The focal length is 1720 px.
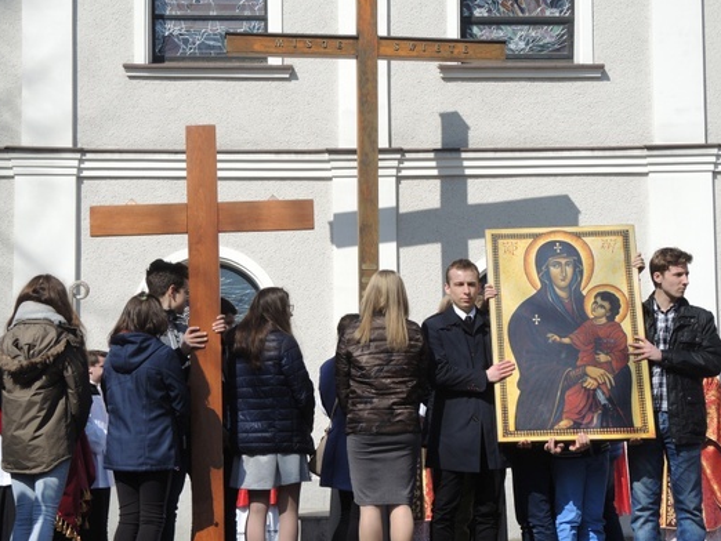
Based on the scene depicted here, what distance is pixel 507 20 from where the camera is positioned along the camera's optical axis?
1611 cm

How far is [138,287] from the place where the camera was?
15.6m

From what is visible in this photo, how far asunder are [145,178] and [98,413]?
2763 millimetres

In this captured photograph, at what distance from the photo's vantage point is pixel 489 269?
10.1 metres

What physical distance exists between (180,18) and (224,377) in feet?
21.1

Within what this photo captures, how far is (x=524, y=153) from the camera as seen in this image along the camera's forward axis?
15.8m

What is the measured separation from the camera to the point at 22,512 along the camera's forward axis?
9.82 m

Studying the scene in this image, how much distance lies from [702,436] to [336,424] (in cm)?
222

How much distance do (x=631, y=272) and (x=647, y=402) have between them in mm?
768

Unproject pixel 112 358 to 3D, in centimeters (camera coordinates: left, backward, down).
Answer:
(142, -988, 50)

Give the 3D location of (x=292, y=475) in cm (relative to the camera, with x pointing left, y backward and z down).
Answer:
(40, -1016, 121)

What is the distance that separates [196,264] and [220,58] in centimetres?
606

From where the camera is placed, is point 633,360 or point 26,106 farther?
point 26,106

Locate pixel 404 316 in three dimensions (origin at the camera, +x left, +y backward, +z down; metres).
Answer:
(-0.25, -9.73, 0.26)

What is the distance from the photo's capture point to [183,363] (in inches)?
403

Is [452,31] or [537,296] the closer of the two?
[537,296]

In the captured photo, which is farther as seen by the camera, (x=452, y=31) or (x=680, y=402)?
(x=452, y=31)

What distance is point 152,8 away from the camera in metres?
15.9

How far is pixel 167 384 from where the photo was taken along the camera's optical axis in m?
9.82

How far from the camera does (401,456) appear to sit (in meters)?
9.73

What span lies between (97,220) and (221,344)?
1050mm
